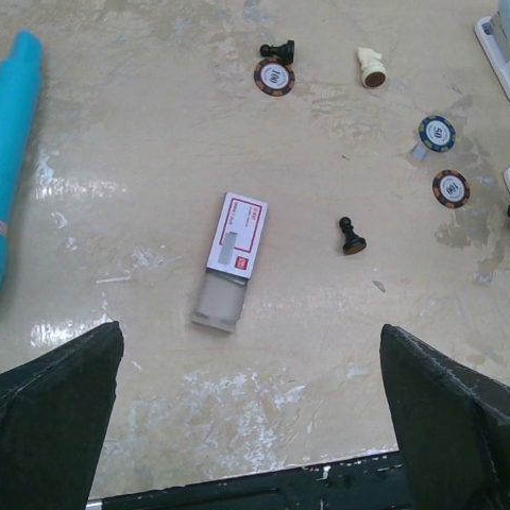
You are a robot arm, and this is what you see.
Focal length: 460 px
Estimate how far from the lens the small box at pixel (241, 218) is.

0.380 meters.

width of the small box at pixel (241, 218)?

0.038 meters.

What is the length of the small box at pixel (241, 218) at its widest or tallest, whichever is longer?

0.110 meters.

